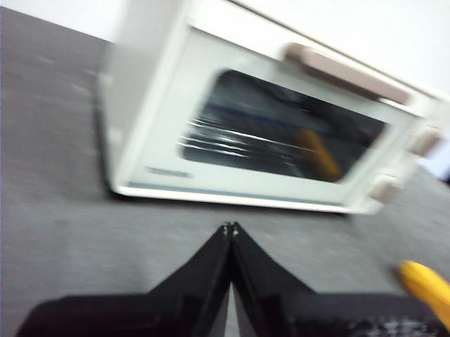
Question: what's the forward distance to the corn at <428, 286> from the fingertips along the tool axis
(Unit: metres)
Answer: 0.198

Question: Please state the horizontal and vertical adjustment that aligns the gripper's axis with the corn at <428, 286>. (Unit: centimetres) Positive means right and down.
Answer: (23.1, 19.0)

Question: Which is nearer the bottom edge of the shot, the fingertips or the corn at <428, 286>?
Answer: the corn at <428, 286>

